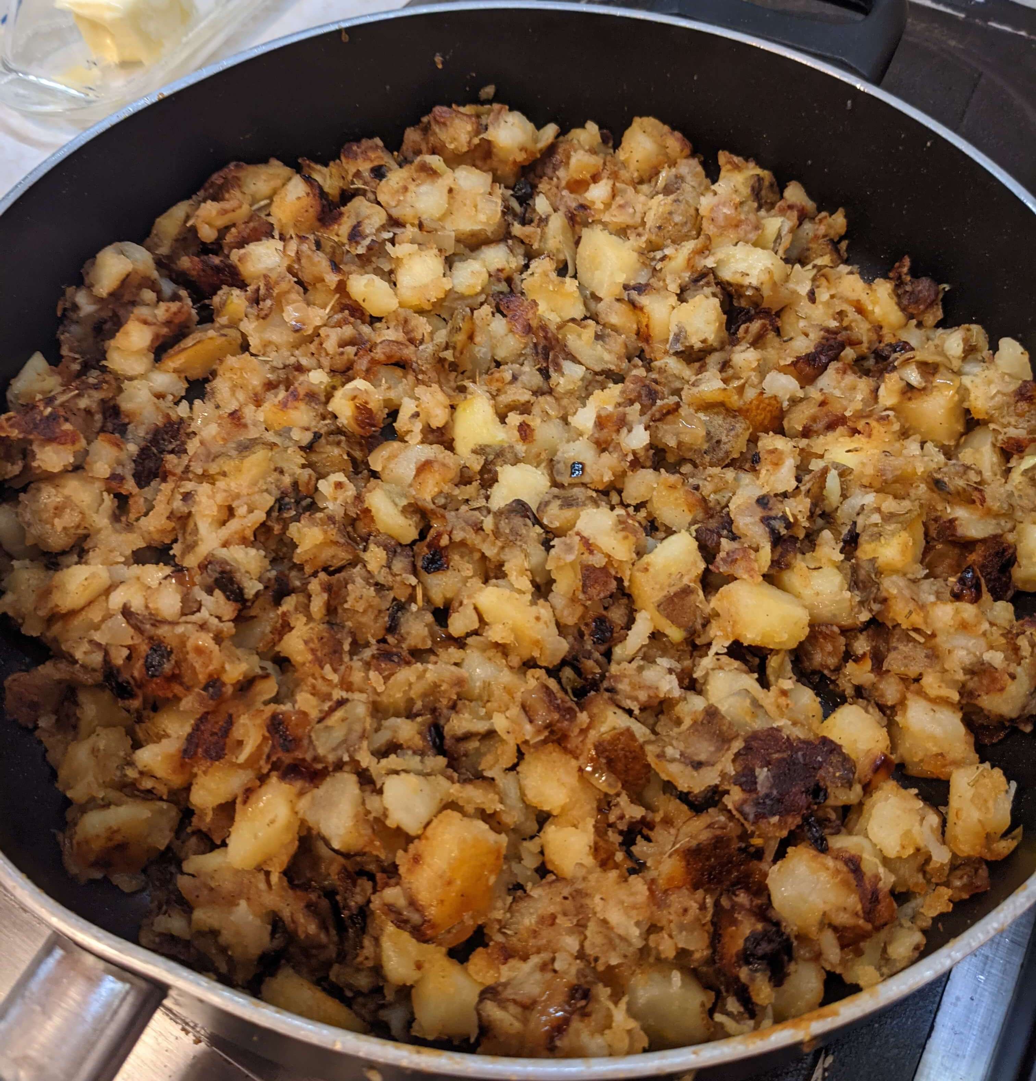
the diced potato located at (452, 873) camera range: 32 centimeters.
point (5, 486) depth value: 41 centimeters.
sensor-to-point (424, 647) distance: 38 centimeters.
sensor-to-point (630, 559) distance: 38 centimeters.
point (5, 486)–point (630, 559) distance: 19 centimeters.
